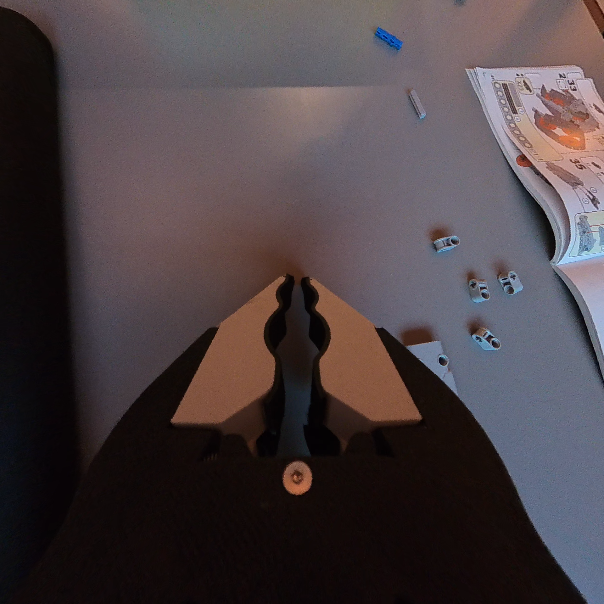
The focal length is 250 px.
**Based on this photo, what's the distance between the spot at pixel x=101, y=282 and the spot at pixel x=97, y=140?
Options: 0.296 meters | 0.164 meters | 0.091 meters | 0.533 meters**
0.091 meters

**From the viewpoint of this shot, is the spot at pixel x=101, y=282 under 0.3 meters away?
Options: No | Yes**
Yes

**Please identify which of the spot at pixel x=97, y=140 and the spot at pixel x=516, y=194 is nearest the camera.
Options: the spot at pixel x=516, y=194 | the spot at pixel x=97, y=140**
the spot at pixel x=97, y=140

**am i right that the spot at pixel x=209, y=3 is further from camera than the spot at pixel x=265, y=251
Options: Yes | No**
Yes

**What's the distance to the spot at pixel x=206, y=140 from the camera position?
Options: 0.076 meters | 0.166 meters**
0.166 meters

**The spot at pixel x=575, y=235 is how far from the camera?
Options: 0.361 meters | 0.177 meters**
0.177 meters

